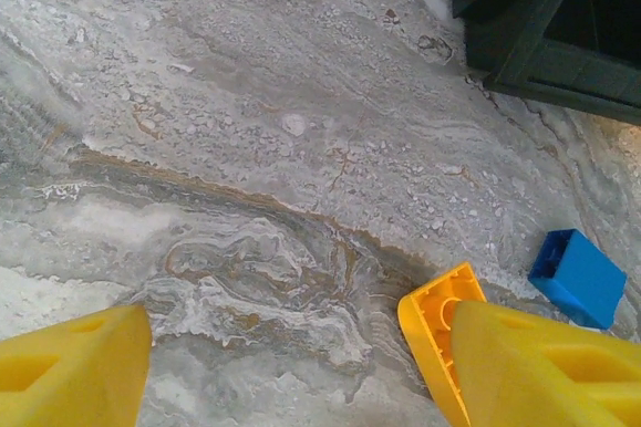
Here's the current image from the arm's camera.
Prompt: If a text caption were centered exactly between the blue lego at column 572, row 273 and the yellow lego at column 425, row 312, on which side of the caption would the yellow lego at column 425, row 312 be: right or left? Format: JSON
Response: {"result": "left"}

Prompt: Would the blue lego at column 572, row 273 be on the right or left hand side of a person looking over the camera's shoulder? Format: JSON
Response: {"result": "right"}

